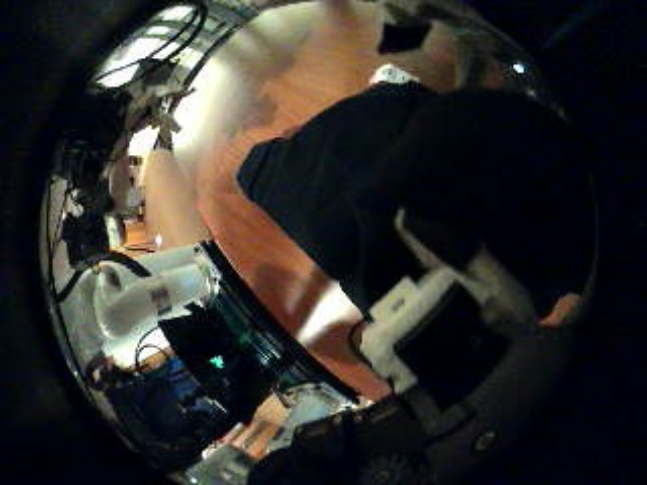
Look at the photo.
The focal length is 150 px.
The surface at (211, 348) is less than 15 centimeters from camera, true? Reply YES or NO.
NO.
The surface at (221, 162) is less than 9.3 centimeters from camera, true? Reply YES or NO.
NO.
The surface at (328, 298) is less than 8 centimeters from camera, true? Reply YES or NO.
NO.
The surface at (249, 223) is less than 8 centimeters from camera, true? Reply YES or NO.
NO.
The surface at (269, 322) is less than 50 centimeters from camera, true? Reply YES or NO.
YES.
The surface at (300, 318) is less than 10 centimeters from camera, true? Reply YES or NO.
NO.
